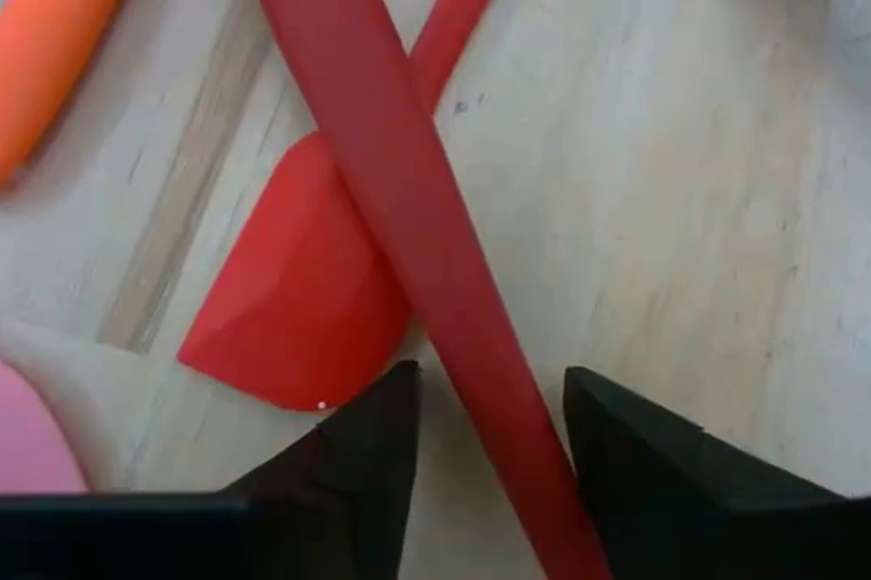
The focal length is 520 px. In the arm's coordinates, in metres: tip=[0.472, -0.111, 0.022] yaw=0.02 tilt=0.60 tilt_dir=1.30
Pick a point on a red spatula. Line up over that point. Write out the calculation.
Red spatula: at (305, 311)
Where the gripper would land: (493, 385)
Error right in the image ≈ -0.039 m
Error up in the image ≈ 0.014 m
Image right, in the arm's axes = (cos(yaw), sin(yaw)) = (cos(0.02), sin(0.02)) = (1.000, 0.020)
Image up, in the arm's axes = (-sin(yaw), cos(yaw)) = (-0.020, 1.000)
Move = error right * image right + error up * image up = -0.039 * (1.000, 0.020) + 0.014 * (-0.020, 1.000) = (-0.039, 0.013) m
Target = tip + move = (0.472, -0.111) + (-0.039, 0.013) = (0.433, -0.098) m
Distance to move = sqrt((-0.039)^2 + 0.013^2) = 0.041 m
Lined up before moving (within 0.02 m)? 0.041 >= 0.02, so no
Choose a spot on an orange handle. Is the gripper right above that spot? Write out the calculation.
Orange handle: at (26, 65)
Where the gripper would land: (493, 385)
Error right in the image ≈ -0.097 m
Error up in the image ≈ 0.063 m
Image right, in the arm's axes = (cos(yaw), sin(yaw)) = (cos(0.02), sin(0.02)) = (1.000, 0.020)
Image up, in the arm's axes = (-sin(yaw), cos(yaw)) = (-0.020, 1.000)
Move = error right * image right + error up * image up = -0.097 * (1.000, 0.020) + 0.063 * (-0.020, 1.000) = (-0.098, 0.061) m
Target = tip + move = (0.472, -0.111) + (-0.098, 0.061) = (0.374, -0.050) m
Distance to move = sqrt((-0.098)^2 + 0.061^2) = 0.115 m
Lined up (within 0.02 m)? 0.115 >= 0.02, so no
